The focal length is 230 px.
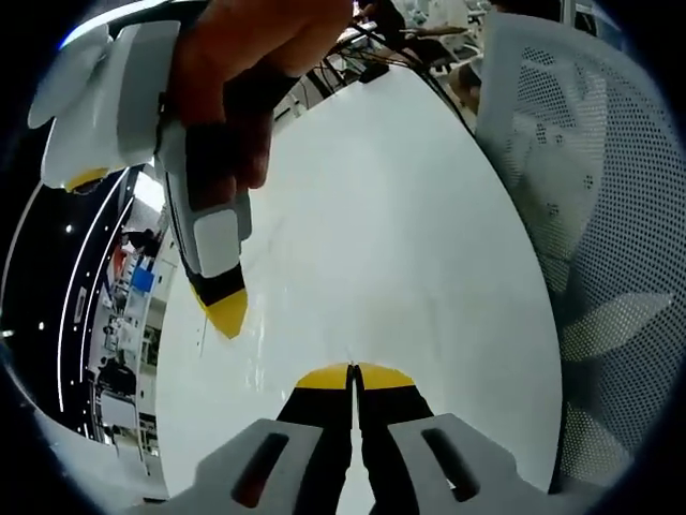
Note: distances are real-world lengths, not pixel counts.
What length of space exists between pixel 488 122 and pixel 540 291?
0.186m

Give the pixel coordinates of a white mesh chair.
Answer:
(579,215)

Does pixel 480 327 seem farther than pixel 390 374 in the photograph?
Yes

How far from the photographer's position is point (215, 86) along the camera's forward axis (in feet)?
0.184

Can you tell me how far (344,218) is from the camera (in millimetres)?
295

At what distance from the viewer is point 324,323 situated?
0.243 m

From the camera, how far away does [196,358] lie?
40.1cm

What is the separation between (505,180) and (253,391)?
1.360ft

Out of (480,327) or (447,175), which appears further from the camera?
(447,175)

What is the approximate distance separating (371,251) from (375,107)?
32.9cm

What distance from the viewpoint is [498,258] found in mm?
163

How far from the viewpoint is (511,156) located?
174 millimetres

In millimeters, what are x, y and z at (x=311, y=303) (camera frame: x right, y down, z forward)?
(-44, 57, 267)

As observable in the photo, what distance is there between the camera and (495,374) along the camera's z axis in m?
0.128

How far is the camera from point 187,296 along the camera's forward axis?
23.21 inches

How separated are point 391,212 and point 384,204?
0.019 m

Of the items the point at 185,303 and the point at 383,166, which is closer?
the point at 383,166

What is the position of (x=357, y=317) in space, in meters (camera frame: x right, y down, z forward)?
(0.010, 0.061, 0.223)
